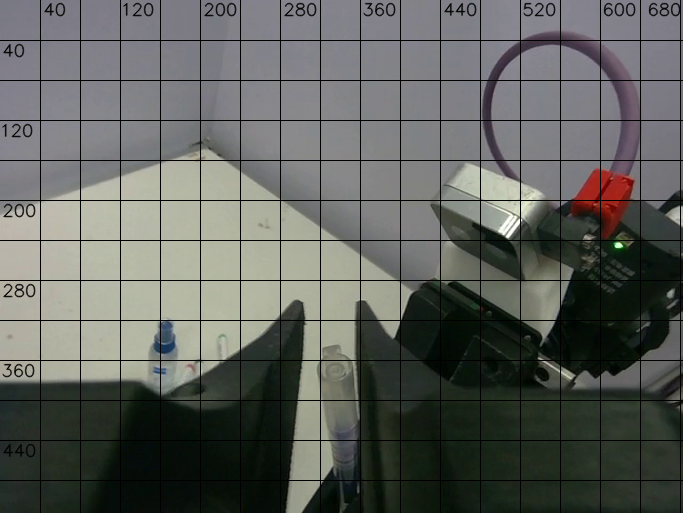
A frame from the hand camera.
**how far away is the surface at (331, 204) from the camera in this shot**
903 mm.

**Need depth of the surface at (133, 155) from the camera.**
832 mm.

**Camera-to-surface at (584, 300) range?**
218 mm.

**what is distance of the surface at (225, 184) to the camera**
874 mm.

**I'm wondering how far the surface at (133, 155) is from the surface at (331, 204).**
412 mm.

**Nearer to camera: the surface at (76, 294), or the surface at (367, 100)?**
The surface at (76, 294).

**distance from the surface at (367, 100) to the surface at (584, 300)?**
633 mm.

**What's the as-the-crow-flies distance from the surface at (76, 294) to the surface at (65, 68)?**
343 mm.

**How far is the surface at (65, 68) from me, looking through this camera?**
623 mm.

